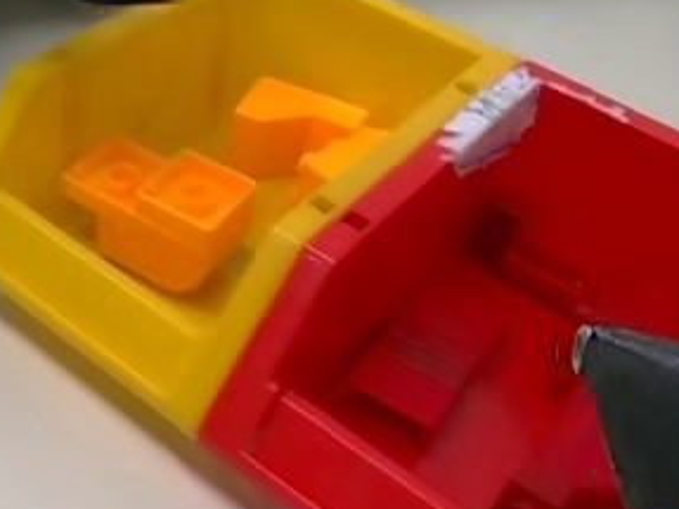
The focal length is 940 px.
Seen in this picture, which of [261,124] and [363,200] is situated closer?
[363,200]

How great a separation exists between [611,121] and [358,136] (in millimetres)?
88

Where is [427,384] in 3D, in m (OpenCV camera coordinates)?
(0.027, 0.042, 0.305)

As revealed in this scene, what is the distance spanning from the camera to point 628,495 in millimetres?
98

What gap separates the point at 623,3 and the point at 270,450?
0.412m

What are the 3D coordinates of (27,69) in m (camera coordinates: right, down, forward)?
(-0.101, -0.060, 0.291)

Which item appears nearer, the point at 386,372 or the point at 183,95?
the point at 386,372

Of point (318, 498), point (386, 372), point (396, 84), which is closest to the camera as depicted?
point (318, 498)

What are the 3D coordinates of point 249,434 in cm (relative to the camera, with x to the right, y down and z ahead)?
(-2.5, 4.9, 25.3)

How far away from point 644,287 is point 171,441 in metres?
0.172

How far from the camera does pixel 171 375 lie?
0.261 metres

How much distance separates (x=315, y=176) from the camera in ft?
1.135

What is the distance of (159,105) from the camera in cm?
35.2

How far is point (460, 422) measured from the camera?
1.021ft

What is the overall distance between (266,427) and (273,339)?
0.96 inches

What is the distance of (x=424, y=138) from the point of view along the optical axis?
0.300 metres

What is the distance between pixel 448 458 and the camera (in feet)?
0.987

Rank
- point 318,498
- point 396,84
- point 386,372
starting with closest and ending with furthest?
point 318,498, point 386,372, point 396,84

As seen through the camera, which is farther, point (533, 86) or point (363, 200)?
point (533, 86)

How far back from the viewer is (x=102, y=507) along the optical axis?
0.892ft

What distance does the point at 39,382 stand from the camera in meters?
0.297

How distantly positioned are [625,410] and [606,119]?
0.245m

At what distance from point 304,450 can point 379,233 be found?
6.5 cm
